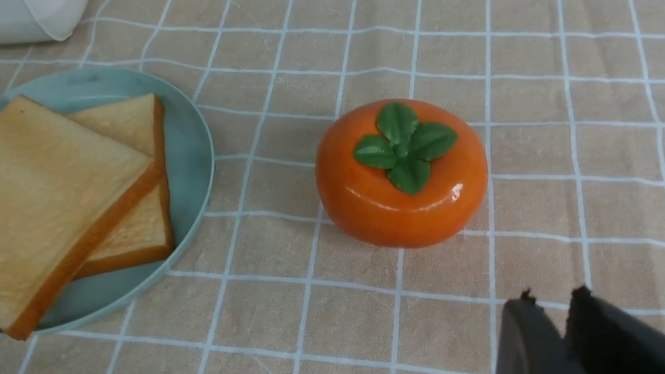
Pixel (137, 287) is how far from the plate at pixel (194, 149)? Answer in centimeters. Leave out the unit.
10.1

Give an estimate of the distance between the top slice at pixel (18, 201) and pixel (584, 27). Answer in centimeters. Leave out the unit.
37.1

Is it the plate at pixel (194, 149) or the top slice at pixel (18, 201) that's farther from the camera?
plate

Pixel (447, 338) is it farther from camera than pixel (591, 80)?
No.

